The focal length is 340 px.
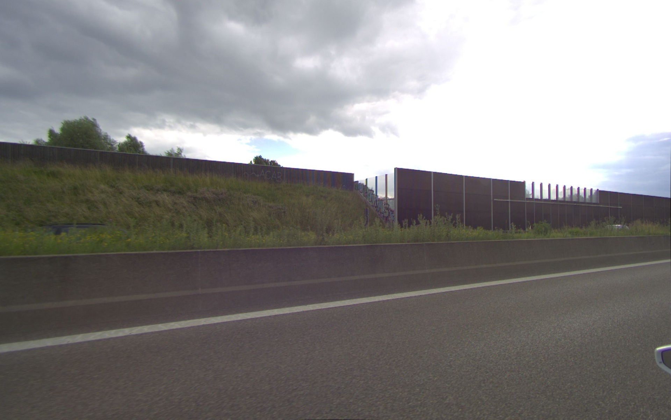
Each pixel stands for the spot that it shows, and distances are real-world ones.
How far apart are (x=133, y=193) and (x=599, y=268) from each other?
30.7 metres

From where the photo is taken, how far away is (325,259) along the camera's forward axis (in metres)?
6.71

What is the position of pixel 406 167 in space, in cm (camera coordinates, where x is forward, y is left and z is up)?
(3537, -710, 442)

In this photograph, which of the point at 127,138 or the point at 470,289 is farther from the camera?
the point at 127,138

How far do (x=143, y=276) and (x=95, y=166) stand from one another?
32.4 meters

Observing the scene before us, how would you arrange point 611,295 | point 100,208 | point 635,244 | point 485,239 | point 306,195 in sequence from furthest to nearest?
point 306,195 → point 100,208 → point 635,244 → point 485,239 → point 611,295

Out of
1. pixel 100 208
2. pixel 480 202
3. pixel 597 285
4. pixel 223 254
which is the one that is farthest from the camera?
pixel 480 202

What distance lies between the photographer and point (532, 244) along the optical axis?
10.4 m

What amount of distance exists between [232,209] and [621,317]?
95.5 feet

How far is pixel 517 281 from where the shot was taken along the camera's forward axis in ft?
26.3

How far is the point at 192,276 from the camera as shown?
17.9ft

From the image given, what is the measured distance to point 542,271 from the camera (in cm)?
956

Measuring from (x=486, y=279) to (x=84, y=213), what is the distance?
90.4 feet

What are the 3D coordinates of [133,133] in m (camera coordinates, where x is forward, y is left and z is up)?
(41.87, 24.89, 9.19)

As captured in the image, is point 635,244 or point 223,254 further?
point 635,244

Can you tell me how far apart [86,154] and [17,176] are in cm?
550

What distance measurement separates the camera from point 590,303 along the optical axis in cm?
608

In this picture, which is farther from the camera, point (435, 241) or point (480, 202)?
point (480, 202)

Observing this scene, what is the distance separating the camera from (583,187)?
54.7m

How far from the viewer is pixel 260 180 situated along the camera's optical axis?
37870mm

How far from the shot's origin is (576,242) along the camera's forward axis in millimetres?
11665

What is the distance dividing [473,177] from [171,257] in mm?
40154

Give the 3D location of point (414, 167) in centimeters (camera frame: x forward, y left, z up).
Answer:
(3584, -793, 446)
